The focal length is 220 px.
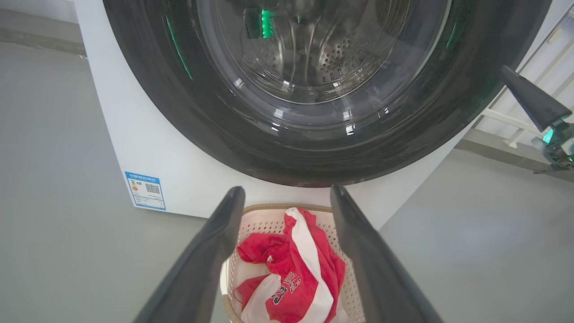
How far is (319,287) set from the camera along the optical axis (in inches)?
14.42

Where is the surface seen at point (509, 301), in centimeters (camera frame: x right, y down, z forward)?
(64.6, 37.8, 60.7)

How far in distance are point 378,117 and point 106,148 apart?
768mm

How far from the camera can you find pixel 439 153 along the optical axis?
0.404m

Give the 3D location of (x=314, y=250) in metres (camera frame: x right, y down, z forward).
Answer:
(0.041, 0.127, 0.359)

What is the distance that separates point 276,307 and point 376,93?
0.393m

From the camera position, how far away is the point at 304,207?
0.484 m

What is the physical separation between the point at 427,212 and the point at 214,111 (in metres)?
0.839

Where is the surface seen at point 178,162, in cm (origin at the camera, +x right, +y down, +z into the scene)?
(-21.4, -2.2, 41.5)

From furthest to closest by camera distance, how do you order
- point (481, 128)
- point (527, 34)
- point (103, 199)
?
point (481, 128)
point (103, 199)
point (527, 34)

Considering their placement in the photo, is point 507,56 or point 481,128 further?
point 481,128

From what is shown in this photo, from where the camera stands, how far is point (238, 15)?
293 mm

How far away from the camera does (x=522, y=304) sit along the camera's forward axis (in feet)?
1.996

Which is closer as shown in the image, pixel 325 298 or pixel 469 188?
pixel 325 298

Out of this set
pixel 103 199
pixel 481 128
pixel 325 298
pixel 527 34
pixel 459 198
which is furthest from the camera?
pixel 481 128

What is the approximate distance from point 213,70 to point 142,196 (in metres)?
0.353

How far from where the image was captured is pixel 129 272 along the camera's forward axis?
0.433 meters

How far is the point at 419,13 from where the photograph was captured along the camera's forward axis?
0.879 ft

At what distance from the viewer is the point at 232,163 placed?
0.366 m

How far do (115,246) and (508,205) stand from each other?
152.9cm

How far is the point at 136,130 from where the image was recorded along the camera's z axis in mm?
370

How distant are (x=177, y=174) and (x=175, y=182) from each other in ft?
0.089

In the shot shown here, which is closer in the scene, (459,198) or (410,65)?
(410,65)
